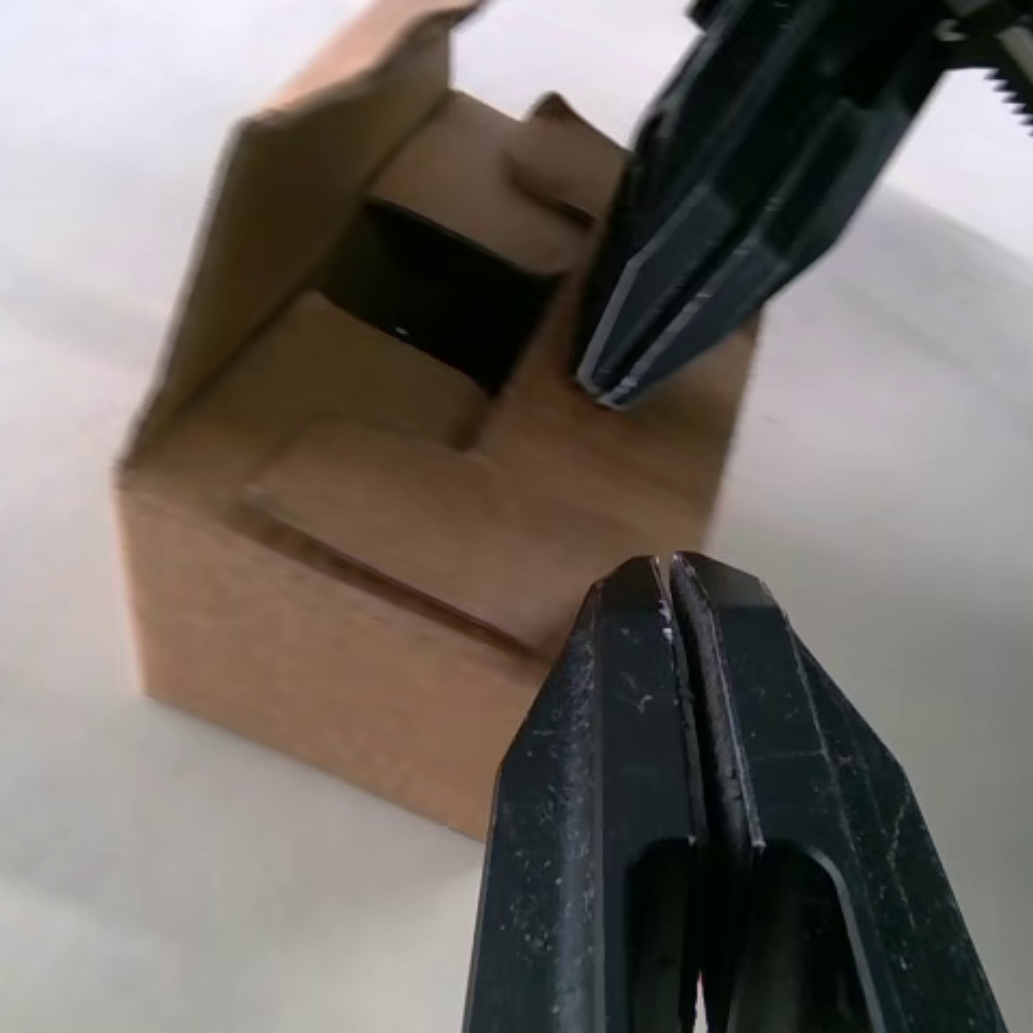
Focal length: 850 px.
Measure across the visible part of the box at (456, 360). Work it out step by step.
Actual span ≈ 12.6 cm
Opposite edges: (286, 752), (567, 107)
Span in pixels = √((567 - 286)² + (752 - 107)²) = 704 px
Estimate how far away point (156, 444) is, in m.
0.10
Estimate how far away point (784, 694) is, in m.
0.07
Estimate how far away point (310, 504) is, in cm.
9.9
